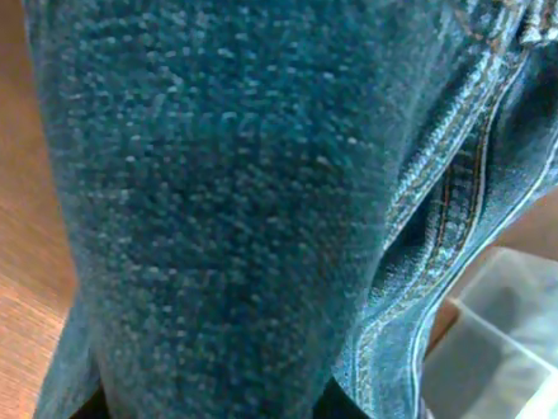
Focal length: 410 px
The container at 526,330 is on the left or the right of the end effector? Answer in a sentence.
To center on the container at 526,330, the arm must translate right.
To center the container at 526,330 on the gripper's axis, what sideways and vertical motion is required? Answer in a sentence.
In the tool frame, pointing the fingers straight at the container at 526,330 calls for a shift of 24.1 cm right and 16.8 cm down.
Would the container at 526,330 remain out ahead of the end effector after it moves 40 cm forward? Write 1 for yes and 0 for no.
0
